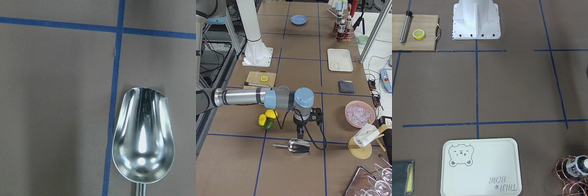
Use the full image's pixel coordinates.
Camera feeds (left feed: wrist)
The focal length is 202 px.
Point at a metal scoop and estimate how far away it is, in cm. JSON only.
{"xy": [144, 134], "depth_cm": 33.2}
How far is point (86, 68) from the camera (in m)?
0.343
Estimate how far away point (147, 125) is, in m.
0.332
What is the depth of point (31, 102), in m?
0.345
